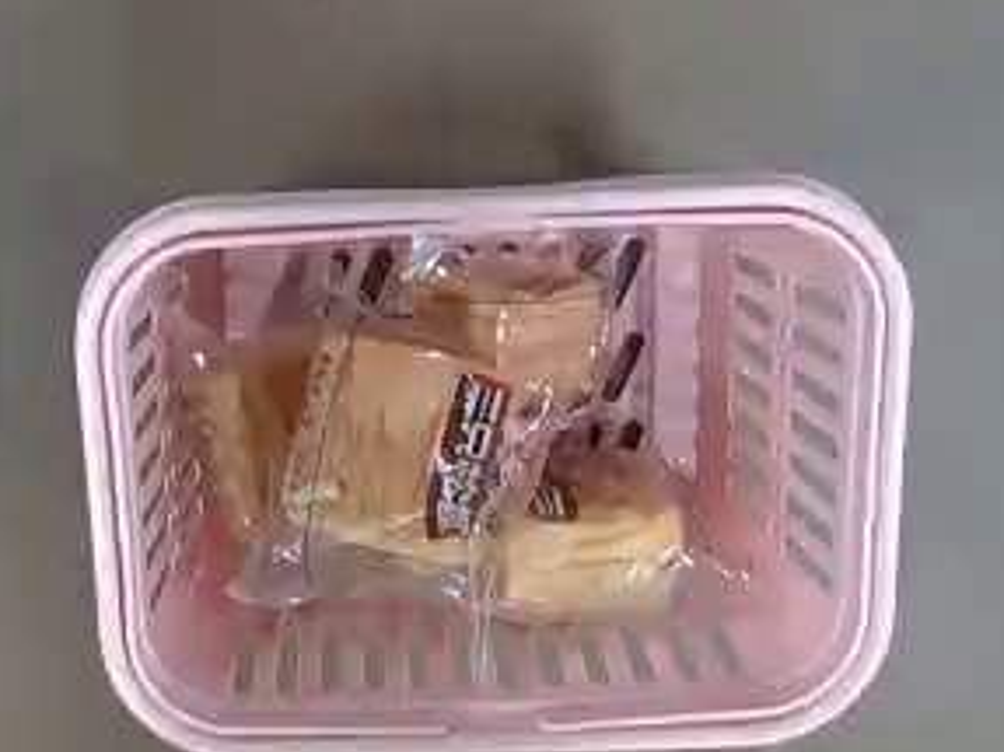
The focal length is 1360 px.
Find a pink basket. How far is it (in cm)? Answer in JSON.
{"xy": [764, 302], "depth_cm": 52.6}
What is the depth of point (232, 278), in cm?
59.4
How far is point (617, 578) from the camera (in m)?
0.519
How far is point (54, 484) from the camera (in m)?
0.623
